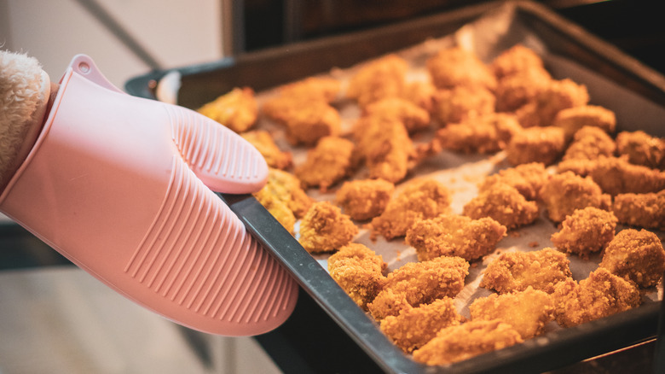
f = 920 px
**From where this photo was taken, how far away is the golden brown nugget at (466, 341)?**
It's roughly 0.521 m from the lens.

**Which is at a greater distance from the camera, the spot at pixel (66, 111) or the spot at pixel (459, 250)?**
The spot at pixel (459, 250) is the farther one.

**Work out how far the spot at pixel (556, 264) is from the camera's viewpoint.**
It's 0.609 m away.

**Report the depth value at the spot at pixel (511, 262).**
Its depth is about 0.615 m.

